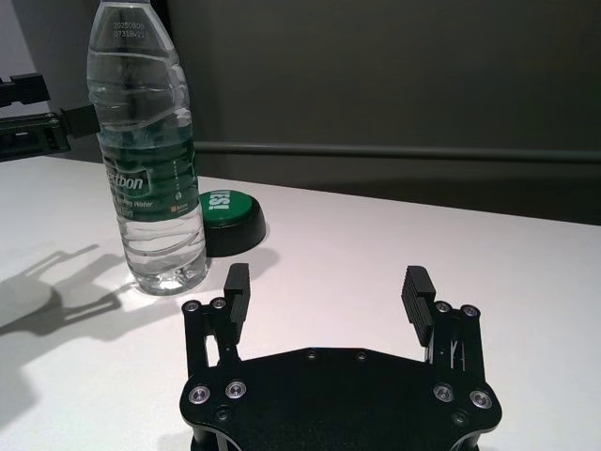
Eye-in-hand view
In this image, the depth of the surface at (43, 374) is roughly twenty-three centimetres.
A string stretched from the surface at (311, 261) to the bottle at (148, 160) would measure sixteen centimetres.
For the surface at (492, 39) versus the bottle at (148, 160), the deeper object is the surface at (492, 39).
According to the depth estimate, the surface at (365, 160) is ninety-four centimetres from the camera.
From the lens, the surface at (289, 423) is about nine centimetres away.
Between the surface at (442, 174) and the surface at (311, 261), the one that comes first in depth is the surface at (311, 261).
